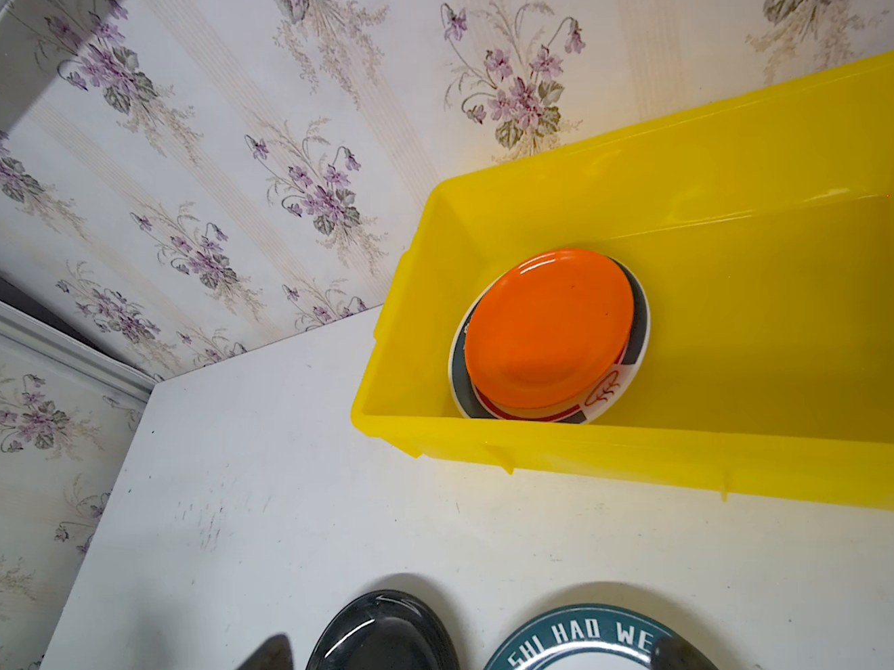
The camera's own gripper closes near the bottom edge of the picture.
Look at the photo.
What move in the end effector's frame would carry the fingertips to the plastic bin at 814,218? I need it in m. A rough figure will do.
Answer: Go 0.26 m right, 0.05 m up and 0.30 m forward.
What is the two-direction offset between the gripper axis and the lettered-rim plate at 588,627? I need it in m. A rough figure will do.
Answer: You'd move 0.08 m right and 0.16 m down.
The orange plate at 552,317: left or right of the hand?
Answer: Right, no doubt.
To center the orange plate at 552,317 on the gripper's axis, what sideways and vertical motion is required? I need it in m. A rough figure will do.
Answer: Go 0.08 m right and 0.03 m down.
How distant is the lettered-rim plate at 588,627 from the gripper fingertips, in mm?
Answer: 227 mm, roughly.
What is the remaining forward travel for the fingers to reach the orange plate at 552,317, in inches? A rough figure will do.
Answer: That'd be 13 in.
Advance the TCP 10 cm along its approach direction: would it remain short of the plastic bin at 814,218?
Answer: yes
